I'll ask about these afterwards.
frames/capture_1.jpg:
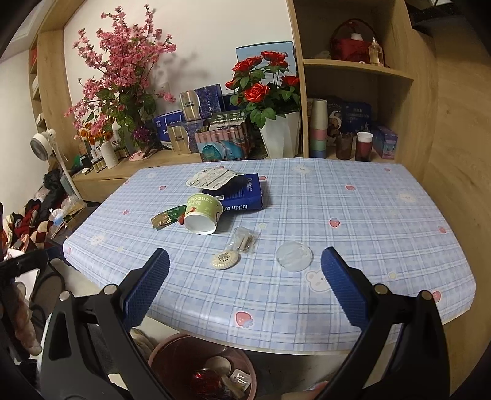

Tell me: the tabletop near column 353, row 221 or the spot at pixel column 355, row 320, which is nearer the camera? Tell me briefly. The spot at pixel column 355, row 320, I think.
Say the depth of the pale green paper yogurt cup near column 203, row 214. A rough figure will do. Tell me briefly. It's about 371 mm away.
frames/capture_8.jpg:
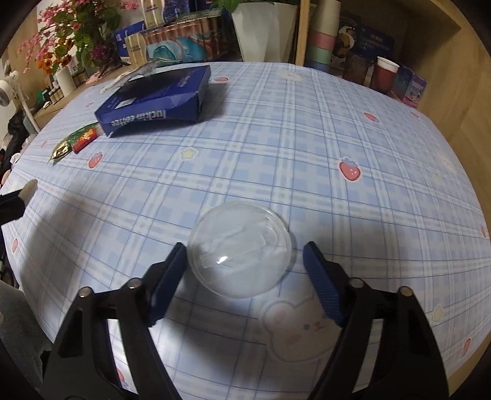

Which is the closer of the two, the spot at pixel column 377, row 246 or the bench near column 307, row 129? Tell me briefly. The spot at pixel column 377, row 246 is in front.
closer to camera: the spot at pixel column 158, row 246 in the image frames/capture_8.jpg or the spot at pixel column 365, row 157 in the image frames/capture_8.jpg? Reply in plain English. The spot at pixel column 158, row 246 in the image frames/capture_8.jpg, it seems.
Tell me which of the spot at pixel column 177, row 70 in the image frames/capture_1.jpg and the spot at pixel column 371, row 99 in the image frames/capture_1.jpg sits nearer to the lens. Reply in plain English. The spot at pixel column 371, row 99 in the image frames/capture_1.jpg, it seems.
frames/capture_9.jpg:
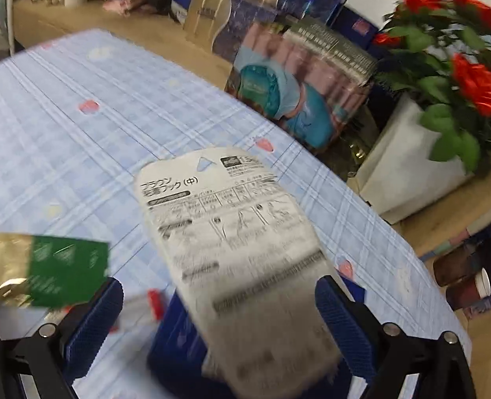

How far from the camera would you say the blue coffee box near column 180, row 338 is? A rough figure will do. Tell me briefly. 115 mm or so.
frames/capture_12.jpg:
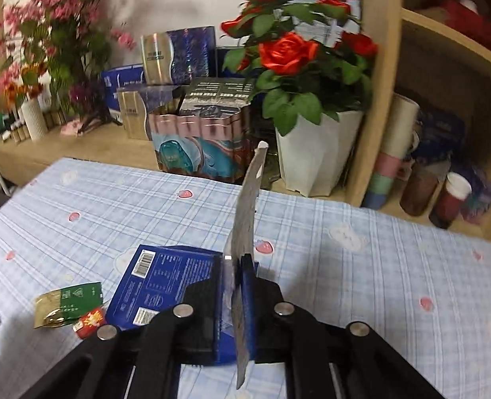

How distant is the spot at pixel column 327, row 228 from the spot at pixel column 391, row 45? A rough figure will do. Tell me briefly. About 303 mm, straight-line.
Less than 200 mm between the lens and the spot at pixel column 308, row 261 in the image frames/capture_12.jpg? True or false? False.
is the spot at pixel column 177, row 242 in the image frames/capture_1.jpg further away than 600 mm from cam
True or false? False.
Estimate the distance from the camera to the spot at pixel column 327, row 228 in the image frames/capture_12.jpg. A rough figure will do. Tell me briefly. It's roughly 383 mm from the lens.
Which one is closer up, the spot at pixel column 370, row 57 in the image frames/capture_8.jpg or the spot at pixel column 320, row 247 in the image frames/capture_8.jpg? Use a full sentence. It's the spot at pixel column 320, row 247 in the image frames/capture_8.jpg.
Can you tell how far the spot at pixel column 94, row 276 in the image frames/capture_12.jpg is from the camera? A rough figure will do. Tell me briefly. The depth is 286 mm.
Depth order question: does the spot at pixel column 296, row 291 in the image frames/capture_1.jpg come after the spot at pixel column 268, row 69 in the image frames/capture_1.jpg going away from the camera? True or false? False.
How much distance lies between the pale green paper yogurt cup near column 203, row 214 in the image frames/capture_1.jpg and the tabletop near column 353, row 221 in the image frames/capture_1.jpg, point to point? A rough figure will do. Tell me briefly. Estimated: 327 mm.
